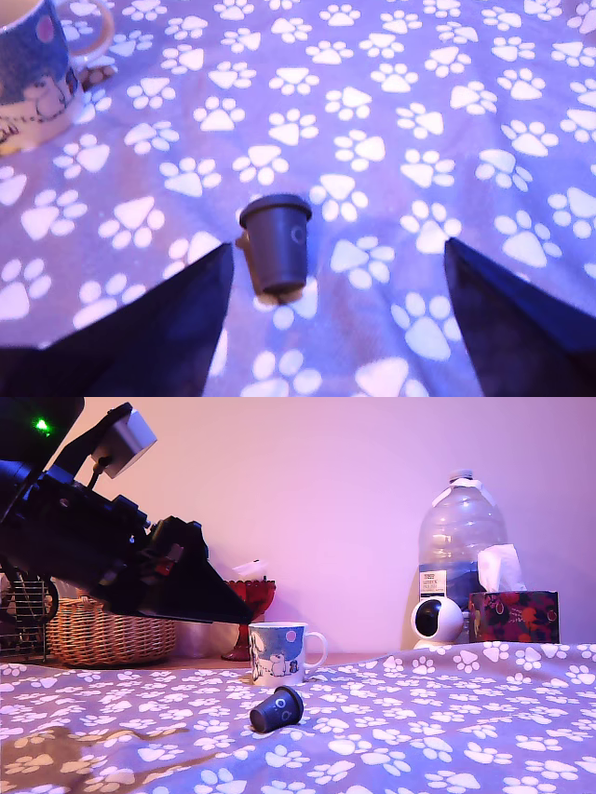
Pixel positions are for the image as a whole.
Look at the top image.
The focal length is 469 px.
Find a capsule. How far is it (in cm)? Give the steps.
Location: (275, 241)
Edge pixels: (275, 194), (275, 294)
Apparent span = 294 - 194 = 100 px
Real span ≈ 4.6 cm
Distance from the camera = focal length * real span / apparent span = 469 * 4.6 / 100 = 21.6 cm
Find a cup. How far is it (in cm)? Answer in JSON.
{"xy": [25, 57], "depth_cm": 25.3}
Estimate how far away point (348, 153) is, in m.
0.28
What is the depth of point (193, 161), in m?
0.28
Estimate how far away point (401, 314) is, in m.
0.22
